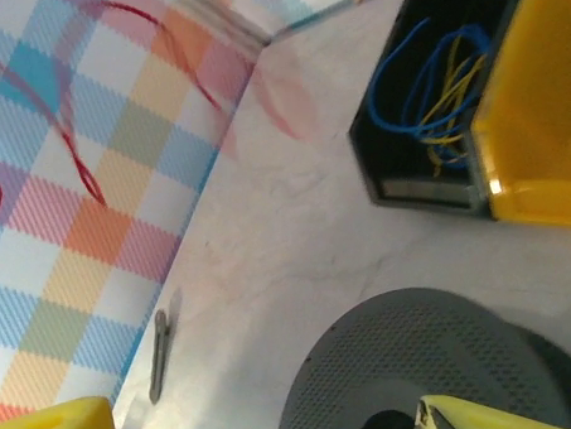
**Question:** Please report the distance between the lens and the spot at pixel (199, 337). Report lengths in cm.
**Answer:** Around 63.2 centimeters.

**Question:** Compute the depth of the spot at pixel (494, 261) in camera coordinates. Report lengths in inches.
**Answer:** Around 13.6 inches.

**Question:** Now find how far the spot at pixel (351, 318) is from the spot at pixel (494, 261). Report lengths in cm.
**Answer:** Around 10.7 centimeters.

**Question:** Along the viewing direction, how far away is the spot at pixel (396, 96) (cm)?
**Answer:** Around 41.7 centimeters.

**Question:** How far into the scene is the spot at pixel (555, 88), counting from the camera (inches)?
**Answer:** Around 12.7 inches.

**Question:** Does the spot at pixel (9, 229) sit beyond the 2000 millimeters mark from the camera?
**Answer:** No.

